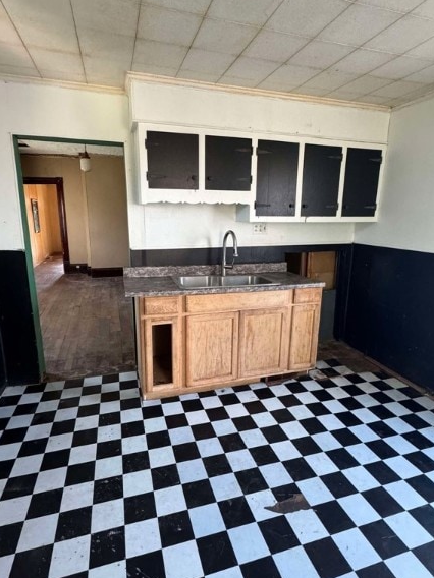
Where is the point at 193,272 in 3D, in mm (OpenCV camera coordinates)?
(-220, -158, 2863)

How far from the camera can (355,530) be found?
1.48 m

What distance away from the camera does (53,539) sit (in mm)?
1386

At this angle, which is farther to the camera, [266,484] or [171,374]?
[171,374]

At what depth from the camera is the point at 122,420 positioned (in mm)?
2186

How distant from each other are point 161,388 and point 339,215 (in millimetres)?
2160

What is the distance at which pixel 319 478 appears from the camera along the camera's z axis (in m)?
1.75

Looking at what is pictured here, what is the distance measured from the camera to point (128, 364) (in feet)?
9.75

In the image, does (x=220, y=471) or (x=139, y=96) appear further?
(x=139, y=96)

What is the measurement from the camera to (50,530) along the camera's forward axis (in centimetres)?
143

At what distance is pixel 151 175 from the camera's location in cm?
234

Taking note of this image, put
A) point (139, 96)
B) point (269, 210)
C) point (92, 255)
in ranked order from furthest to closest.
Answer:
point (92, 255) → point (269, 210) → point (139, 96)

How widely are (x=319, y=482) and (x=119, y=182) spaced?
6287mm

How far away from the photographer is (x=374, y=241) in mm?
3124

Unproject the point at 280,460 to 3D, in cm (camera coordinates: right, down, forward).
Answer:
(36, 98, 187)

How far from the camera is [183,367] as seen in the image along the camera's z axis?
2435 mm

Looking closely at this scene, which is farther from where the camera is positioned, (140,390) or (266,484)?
(140,390)

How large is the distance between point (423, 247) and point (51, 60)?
3.04 meters

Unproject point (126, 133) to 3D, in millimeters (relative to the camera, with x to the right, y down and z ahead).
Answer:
(-734, -1264, 2540)

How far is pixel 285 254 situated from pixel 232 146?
4.08 ft

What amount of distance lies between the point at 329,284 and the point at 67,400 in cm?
278

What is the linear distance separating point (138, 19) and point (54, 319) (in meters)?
3.58

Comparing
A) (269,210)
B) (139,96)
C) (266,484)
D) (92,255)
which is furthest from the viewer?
(92,255)
